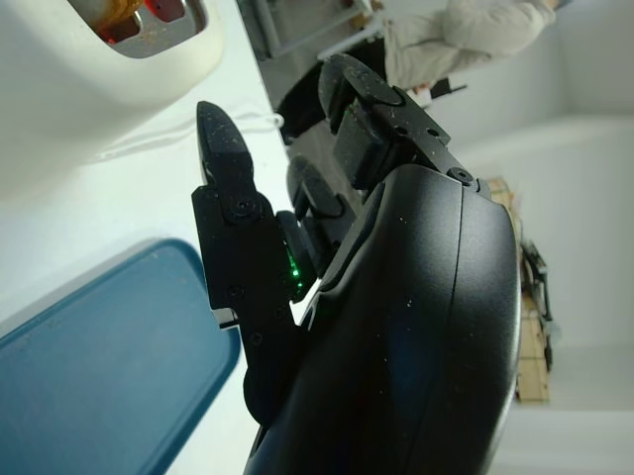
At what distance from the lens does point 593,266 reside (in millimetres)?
2219

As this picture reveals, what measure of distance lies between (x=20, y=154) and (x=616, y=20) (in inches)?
127.72

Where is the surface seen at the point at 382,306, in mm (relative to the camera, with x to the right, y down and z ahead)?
(16, 15, 61)

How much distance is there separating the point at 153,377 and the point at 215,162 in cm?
24.2

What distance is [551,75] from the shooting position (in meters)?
2.371

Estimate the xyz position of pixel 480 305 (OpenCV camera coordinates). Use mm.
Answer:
(37, 15, 63)

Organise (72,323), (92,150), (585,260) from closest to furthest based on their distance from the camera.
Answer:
1. (92,150)
2. (72,323)
3. (585,260)

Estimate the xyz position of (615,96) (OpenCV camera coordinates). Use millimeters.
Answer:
(2264, -994, 2084)

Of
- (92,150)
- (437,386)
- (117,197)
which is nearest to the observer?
(437,386)

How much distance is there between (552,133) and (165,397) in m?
2.933

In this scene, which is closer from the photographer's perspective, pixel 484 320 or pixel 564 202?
pixel 484 320

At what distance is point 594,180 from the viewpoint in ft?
7.003

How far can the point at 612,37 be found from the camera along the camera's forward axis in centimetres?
198.0

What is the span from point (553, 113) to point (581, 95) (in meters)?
0.213

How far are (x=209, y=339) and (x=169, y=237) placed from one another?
0.113m

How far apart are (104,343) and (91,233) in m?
0.086

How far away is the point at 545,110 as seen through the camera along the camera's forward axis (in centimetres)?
242.1

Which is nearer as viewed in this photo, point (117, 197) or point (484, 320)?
point (484, 320)

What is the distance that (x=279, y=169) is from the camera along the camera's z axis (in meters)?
0.500

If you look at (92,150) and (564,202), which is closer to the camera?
(92,150)

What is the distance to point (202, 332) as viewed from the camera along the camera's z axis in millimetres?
304

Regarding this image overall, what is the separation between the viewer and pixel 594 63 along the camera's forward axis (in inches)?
84.30

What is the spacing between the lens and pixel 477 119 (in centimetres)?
265.0
